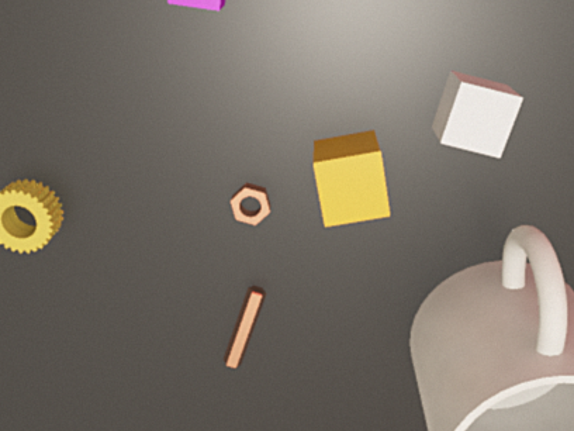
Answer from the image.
So how far away from us is the nut at (245, 213) in this picture?
=> The nut at (245, 213) is at a depth of 333 millimeters.
Out of the block at (476, 114) and the point at (272, 200), which is closer in?
=> Between the block at (476, 114) and the point at (272, 200), the lens is nearest to the block at (476, 114).
What's the depth to the gear at (16, 227)?
=> From the viewpoint of this photo, the gear at (16, 227) is 338 millimeters away.
How far into the scene is the point at (18, 231), counting from the camera?
=> The scene depth at the point at (18, 231) is 336 millimeters.
